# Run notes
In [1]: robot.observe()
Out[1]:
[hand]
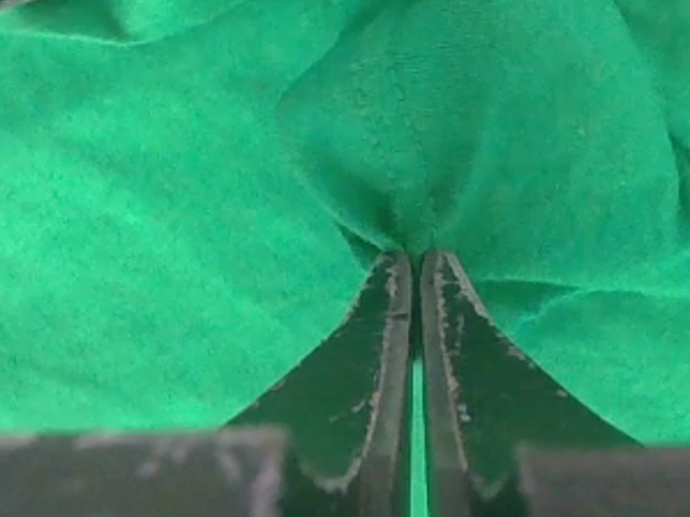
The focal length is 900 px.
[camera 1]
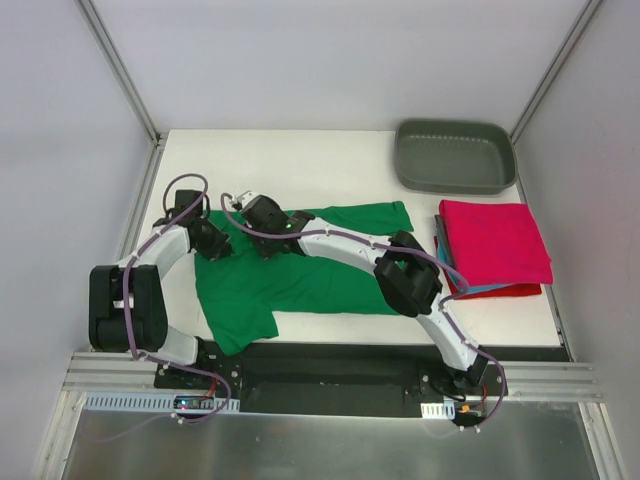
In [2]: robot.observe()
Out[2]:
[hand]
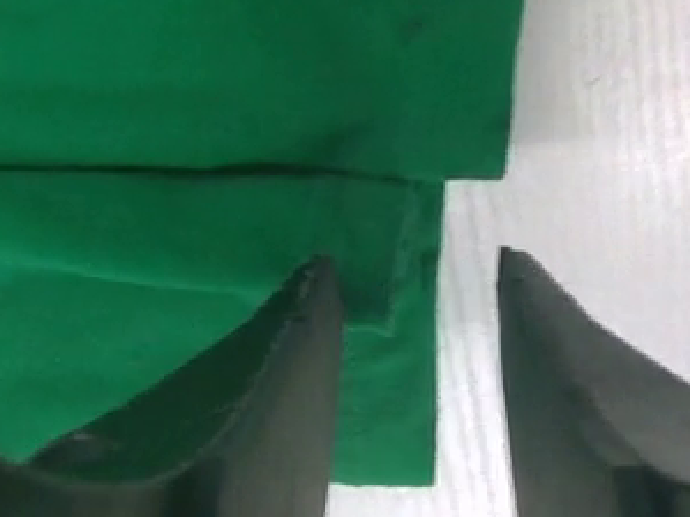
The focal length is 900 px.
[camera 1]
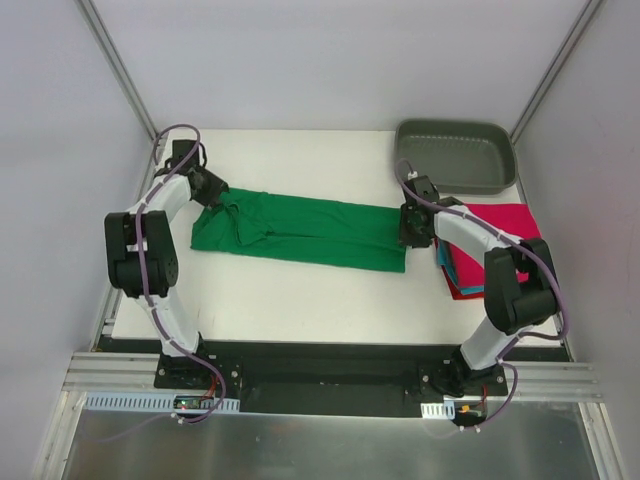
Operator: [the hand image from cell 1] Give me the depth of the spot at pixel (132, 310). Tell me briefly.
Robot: Close to 0.204 m.
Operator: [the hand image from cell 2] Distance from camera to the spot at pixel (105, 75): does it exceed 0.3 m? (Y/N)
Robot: N.
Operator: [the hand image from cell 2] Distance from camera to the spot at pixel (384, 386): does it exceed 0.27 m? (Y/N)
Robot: N.
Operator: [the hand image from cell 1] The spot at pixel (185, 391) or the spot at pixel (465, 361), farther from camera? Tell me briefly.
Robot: The spot at pixel (185, 391) sits farther back.
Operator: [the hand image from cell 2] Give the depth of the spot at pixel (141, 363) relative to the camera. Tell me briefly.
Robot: Roughly 0.202 m from the viewpoint.
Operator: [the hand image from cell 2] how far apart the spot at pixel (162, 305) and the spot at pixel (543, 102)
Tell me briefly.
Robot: Just about 0.089 m.
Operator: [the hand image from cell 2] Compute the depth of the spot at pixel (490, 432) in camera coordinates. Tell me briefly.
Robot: It's roughly 0.210 m from the lens.
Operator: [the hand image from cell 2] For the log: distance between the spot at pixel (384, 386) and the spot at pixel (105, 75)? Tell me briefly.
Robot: Around 0.085 m, point to point.
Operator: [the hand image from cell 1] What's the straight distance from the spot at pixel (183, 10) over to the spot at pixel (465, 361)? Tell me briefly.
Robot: About 0.091 m.
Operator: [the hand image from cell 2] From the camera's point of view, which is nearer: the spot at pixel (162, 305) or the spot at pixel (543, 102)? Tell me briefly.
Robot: The spot at pixel (543, 102) sits closer.
